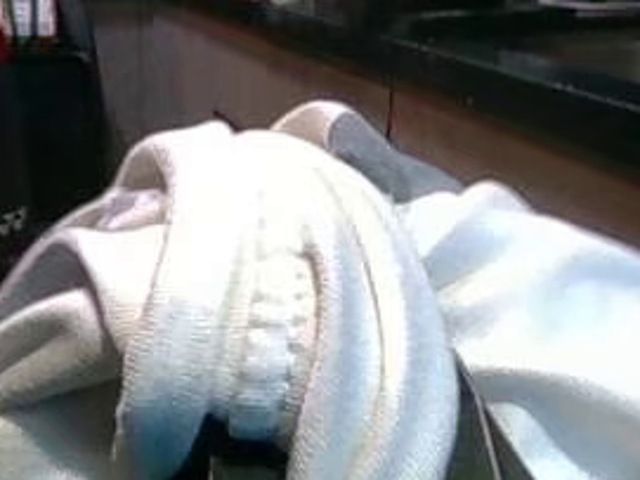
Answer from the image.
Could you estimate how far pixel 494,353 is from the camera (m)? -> around 0.109 meters
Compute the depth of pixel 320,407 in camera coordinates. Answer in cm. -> around 7.4 centimeters
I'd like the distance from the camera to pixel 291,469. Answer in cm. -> around 7.4 centimeters
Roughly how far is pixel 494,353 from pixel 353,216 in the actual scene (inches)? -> around 1.1 inches
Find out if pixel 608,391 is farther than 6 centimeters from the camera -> yes
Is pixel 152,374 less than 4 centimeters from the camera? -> no
